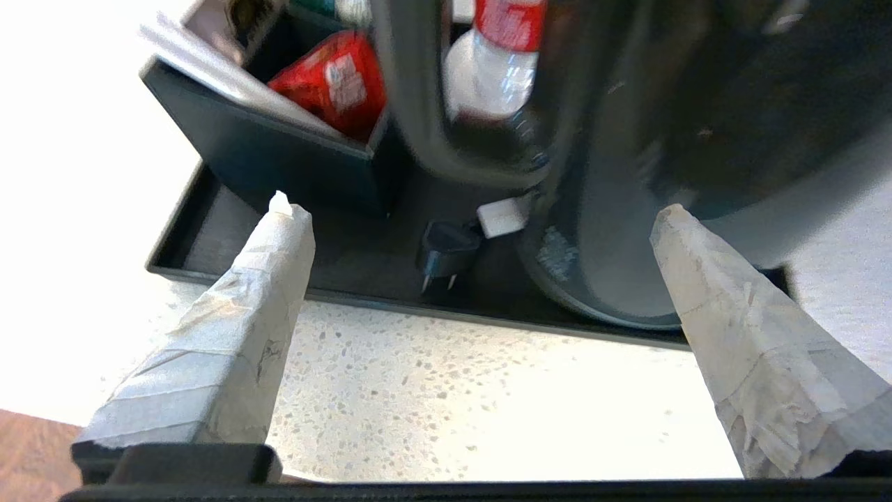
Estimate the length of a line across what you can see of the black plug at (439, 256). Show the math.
True size ≈ 2.9 cm
Edge pixels: (418, 250), (470, 266)
Size in the image = √((470 − 418)² + (266 − 250)²) = 54 px
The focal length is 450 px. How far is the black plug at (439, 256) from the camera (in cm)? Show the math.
Distance from the camera = focal length × true size / size in the image = 450 × 2.9 / 54 = 24.2 cm
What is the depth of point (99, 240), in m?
0.252
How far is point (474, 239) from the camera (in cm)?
23.4
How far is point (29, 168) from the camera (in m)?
0.277
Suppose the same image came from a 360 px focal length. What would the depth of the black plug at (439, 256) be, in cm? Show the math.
Distance from the camera = focal length × true size / size in the image = 360 × 2.9 / 54 = 19.3 cm
